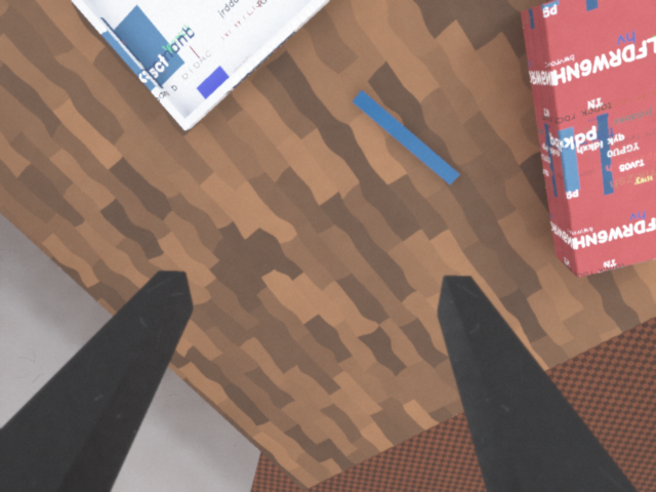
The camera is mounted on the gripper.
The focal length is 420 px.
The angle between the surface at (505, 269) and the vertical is 90 deg.
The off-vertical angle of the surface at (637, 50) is 90 deg.
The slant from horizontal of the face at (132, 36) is 0 deg.
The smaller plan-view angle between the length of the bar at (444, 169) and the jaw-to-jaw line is 38 deg.
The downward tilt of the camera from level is 67 deg.
